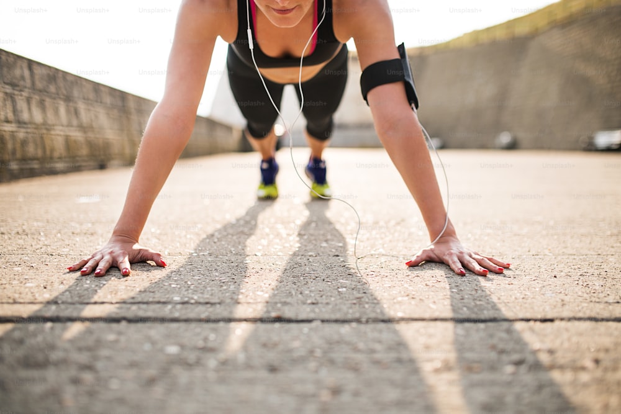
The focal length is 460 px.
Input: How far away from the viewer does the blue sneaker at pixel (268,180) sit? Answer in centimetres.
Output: 159.9cm or so.
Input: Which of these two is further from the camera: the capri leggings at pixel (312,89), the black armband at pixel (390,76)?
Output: The capri leggings, I'd say.
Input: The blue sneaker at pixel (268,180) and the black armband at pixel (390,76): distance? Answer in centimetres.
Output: I'd say 85.0cm.
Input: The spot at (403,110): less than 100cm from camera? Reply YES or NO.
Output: YES
